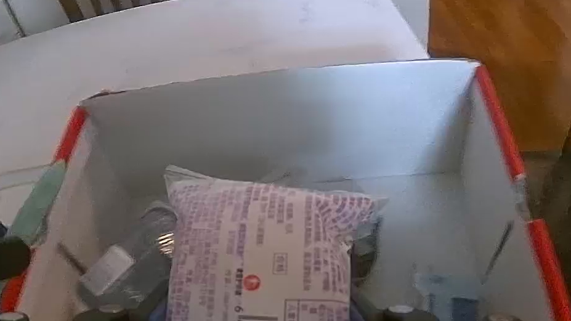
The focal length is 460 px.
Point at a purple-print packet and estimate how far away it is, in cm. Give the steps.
Position in the image: (268, 284)
Opposite edges: (170, 288), (349, 306)
Span in pixels = sqrt((349 - 170)^2 + (306 - 288)^2) = 180 px
Actual span ≈ 4.7 cm
Depth = focal length * actual span / span in pixels = 460 * 4.7 / 180 = 12.0 cm
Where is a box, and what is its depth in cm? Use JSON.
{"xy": [268, 124], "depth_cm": 32.0}
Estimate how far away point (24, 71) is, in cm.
58.1
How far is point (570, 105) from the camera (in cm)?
136.2
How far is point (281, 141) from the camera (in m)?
0.33
